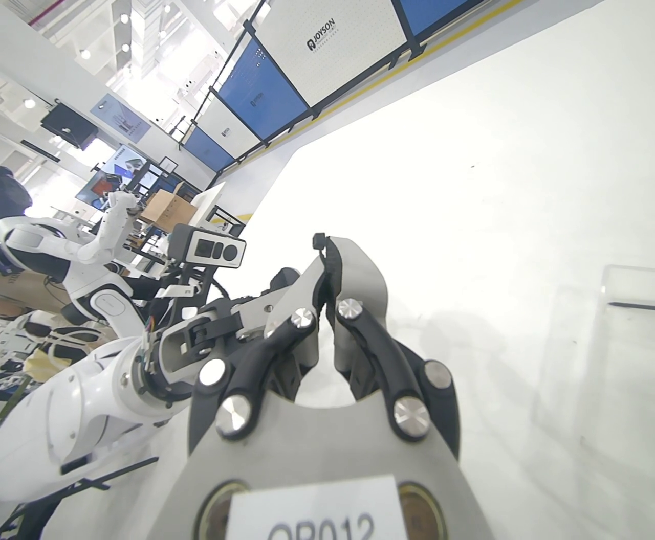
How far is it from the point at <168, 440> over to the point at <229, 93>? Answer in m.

A string stretched from the point at <168, 440> to the point at <229, 93> would measure 3.92 m.

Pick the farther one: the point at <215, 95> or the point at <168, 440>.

Out of the point at <215, 95> and the point at <168, 440>, the one further from the camera is the point at <215, 95>.

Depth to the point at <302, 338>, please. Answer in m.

Along the camera's viewing axis, the point at <302, 338> is 0.08 m out.

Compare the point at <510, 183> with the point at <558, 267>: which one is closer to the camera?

In this photo, of the point at <510, 183> and the point at <558, 267>, the one closer to the camera is the point at <558, 267>.

